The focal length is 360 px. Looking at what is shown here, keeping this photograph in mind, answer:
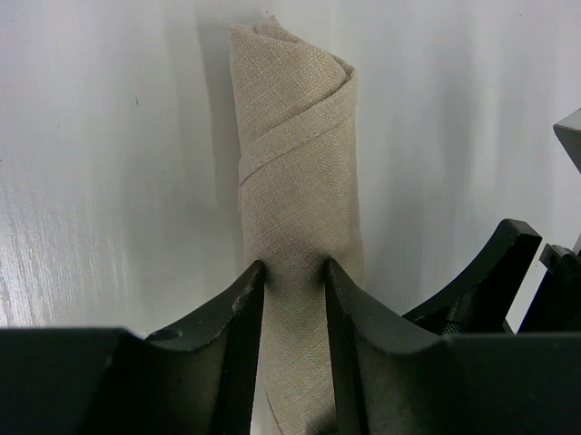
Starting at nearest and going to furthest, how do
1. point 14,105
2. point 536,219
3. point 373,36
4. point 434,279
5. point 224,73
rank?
point 14,105
point 224,73
point 373,36
point 434,279
point 536,219

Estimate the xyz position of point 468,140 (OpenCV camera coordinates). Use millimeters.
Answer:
(111, -51, 226)

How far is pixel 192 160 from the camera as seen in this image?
144mm

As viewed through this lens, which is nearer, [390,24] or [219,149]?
[219,149]

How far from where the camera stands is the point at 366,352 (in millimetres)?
61

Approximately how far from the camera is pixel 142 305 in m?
0.142

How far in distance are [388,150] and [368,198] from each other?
0.029 metres

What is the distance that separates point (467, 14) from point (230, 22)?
0.151 metres

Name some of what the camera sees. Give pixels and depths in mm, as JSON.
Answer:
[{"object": "roll", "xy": [295, 154], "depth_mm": 131}]

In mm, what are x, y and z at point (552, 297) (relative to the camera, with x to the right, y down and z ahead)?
(104, 32, 142)

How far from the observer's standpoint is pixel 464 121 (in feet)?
0.728

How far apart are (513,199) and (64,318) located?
28.2 centimetres

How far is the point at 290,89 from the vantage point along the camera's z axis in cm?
12.6

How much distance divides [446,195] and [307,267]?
0.125 metres

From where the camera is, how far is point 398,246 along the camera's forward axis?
0.682 ft

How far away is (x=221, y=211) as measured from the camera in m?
0.153

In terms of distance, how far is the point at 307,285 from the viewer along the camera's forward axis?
0.145 m

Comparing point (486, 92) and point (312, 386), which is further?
point (486, 92)
